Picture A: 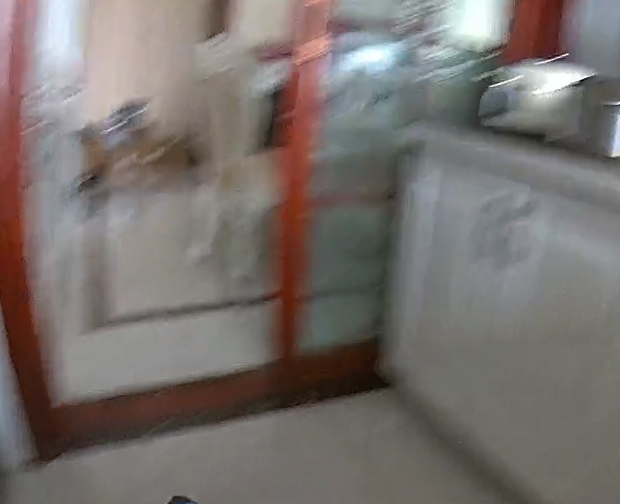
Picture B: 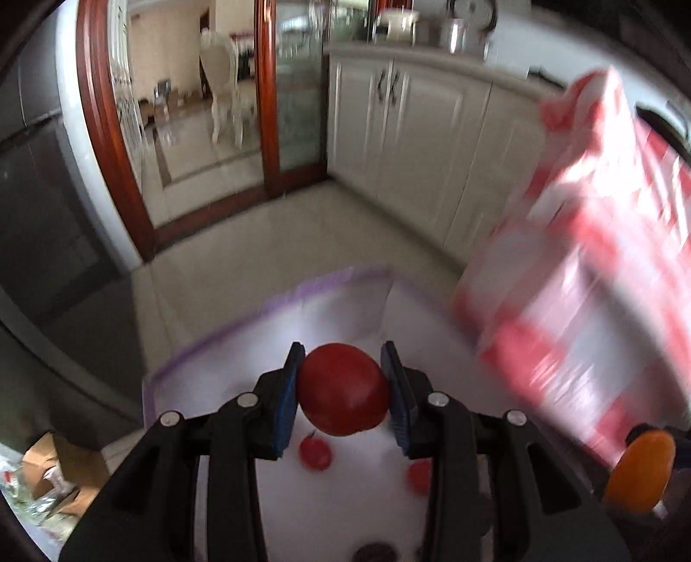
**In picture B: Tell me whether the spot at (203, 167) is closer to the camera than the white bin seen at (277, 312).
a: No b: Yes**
a

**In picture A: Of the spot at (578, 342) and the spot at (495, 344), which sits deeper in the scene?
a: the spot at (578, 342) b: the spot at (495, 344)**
b

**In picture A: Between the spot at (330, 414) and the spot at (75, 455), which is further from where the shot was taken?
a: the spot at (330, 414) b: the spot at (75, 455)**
a

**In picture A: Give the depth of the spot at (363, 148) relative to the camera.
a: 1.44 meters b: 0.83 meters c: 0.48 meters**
a

